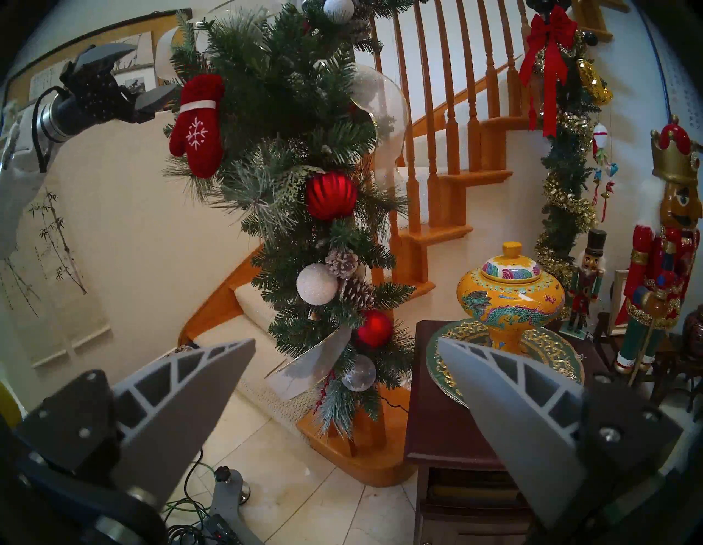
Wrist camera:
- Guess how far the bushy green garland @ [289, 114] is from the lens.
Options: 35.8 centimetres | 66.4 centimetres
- 35.8 centimetres
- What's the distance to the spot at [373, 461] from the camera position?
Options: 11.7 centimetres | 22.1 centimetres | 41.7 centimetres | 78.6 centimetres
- 78.6 centimetres
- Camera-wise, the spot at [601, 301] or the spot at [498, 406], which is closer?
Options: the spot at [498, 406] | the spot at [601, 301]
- the spot at [498, 406]
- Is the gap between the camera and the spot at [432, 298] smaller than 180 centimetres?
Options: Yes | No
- Yes
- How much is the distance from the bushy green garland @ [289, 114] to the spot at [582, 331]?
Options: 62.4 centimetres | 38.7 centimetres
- 62.4 centimetres
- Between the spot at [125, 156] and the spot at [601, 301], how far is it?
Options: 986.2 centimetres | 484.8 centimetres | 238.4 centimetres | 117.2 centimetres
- 238.4 centimetres
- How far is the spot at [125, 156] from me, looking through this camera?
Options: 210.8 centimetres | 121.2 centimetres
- 121.2 centimetres
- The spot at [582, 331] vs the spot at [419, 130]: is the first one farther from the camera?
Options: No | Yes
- No
